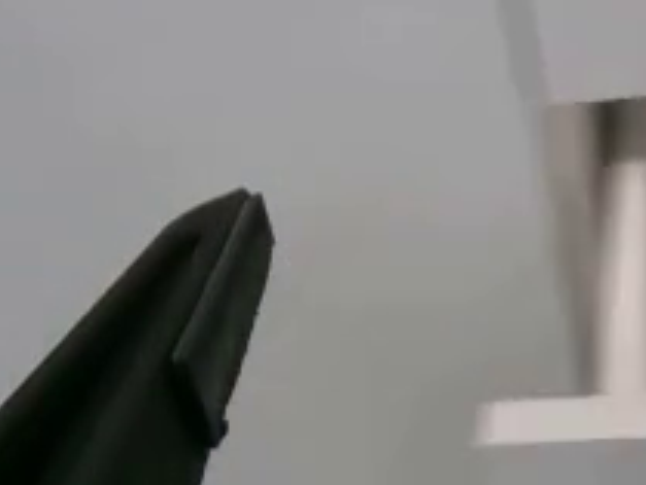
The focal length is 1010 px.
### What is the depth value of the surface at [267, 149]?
roughly 19.0 in

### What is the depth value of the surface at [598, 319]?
roughly 19.4 in

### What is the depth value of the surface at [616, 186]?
roughly 17.3 in

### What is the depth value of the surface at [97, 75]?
roughly 19.2 in

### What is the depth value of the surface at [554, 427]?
roughly 11.6 in

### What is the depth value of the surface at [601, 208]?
roughly 18.4 in

